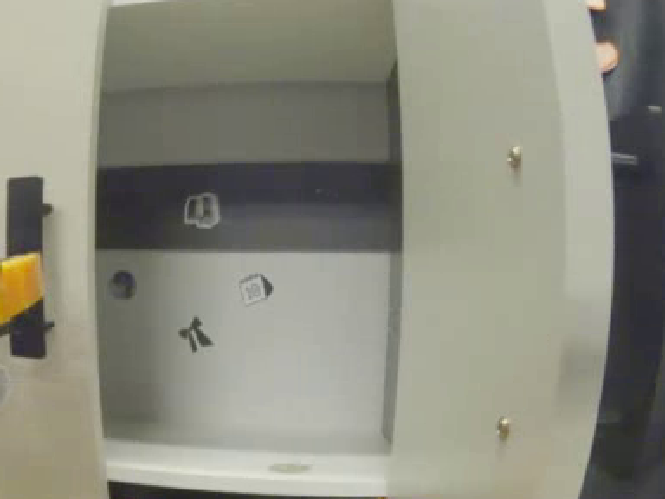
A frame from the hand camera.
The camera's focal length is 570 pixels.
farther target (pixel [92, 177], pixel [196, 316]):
pixel [196, 316]
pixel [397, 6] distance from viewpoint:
39.1 cm
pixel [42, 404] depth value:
38.8 cm
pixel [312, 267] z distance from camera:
69.8 cm
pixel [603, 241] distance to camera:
13.6 cm
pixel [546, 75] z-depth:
14.3 cm
